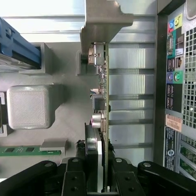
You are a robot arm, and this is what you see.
Prompt: How distant is the spot at [43, 73] from the gpu at pixel [106, 102]? Answer in a sentence.
Response: The vector from the gpu at pixel [106, 102] to the spot at [43, 73] has a length of 0.110m.

Prompt: Which is closer: the spot at [189, 18], the spot at [154, 139]? Answer in a sentence.
Response: Weighing the spot at [189, 18] against the spot at [154, 139] for camera distance, the nearer is the spot at [189, 18].

Prompt: What's the camera depth reading for the spot at [0, 150]? Tell me briefly.
Response: The camera depth at the spot at [0, 150] is 0.223m.

